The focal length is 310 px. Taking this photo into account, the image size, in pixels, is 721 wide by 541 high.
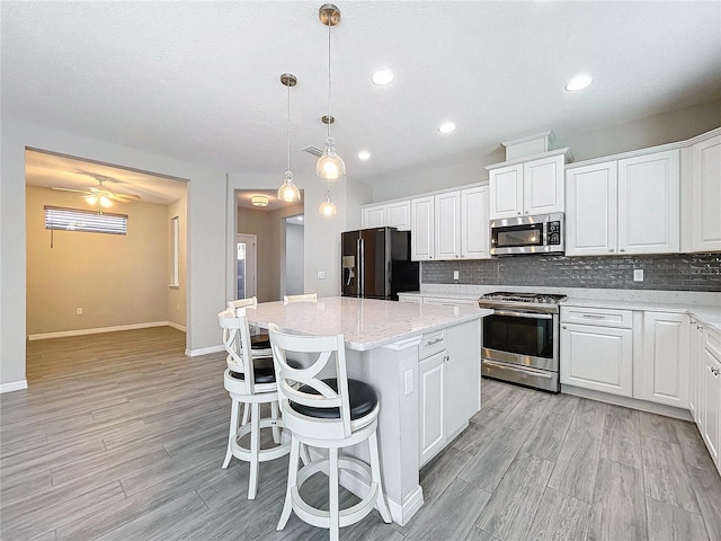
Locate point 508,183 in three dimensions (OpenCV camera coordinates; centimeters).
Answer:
(172, -101, 357)

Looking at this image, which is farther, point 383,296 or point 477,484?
point 383,296

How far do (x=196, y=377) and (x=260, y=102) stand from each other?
10.1 feet

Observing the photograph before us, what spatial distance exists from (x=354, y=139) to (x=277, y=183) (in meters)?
1.84

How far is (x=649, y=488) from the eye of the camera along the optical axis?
1.73 meters

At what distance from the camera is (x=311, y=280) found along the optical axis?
513cm

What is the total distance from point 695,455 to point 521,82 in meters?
2.93

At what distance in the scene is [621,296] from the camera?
3162 mm

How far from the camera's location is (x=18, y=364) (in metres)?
3.27

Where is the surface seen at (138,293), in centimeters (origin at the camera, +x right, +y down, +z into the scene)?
(-485, 50, 671)

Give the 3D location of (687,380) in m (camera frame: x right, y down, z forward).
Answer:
(2.59, 0.87, 2.43)

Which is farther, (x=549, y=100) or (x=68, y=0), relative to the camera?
(x=549, y=100)

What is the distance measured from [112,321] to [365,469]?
7055mm

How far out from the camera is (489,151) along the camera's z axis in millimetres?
3969

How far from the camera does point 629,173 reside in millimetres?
2896

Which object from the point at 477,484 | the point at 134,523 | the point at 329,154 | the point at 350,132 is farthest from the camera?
the point at 350,132

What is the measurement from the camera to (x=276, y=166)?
4621 mm

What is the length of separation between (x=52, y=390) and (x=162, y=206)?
4.89 meters

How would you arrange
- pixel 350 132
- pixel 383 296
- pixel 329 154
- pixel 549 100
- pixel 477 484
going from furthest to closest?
pixel 383 296
pixel 350 132
pixel 549 100
pixel 329 154
pixel 477 484

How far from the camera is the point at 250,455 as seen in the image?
5.75ft

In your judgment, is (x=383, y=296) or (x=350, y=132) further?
(x=383, y=296)

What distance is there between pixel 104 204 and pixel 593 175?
7.33 meters

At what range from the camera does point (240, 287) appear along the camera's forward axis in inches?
301
